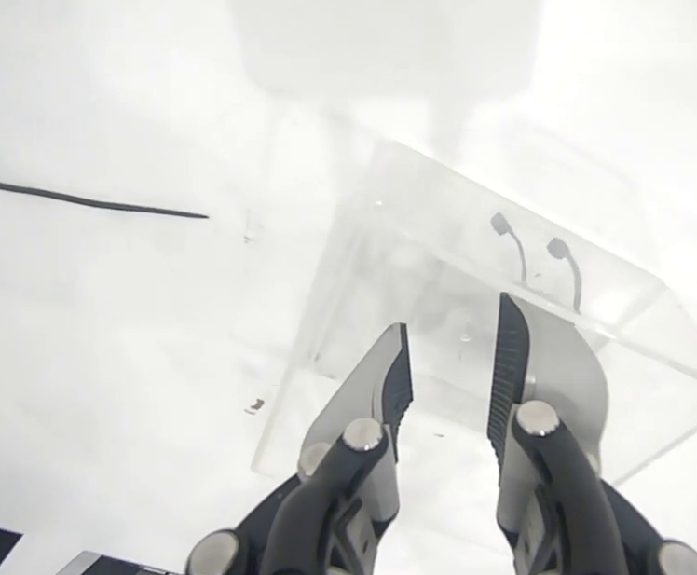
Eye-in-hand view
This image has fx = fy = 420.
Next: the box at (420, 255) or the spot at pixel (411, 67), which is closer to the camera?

The spot at pixel (411, 67).

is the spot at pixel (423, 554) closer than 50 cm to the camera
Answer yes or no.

Yes.

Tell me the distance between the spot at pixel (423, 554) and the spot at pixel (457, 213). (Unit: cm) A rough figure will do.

Approximately 21 cm.

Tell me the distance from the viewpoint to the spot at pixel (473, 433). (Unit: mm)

Approximately 160 mm.

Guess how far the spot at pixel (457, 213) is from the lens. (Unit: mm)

Approximately 114 mm.

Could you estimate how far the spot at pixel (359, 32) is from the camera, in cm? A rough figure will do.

Approximately 10 cm.

